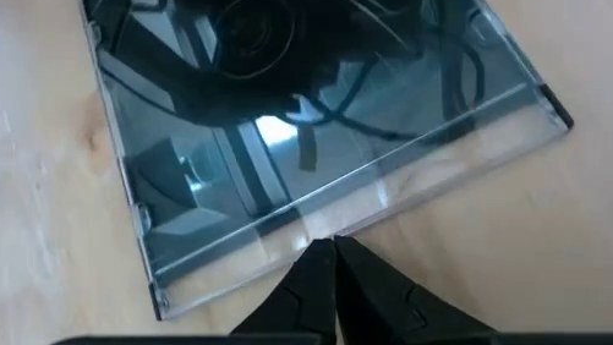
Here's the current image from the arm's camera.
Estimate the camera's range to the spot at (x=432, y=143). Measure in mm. about 103 mm
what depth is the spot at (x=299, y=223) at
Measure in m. about 0.111 m
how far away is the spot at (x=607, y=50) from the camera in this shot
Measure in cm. about 9.2 cm
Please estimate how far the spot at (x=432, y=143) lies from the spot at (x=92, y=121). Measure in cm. about 12.7 cm
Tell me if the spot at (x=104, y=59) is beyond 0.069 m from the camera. yes
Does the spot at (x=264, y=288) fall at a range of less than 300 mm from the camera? yes
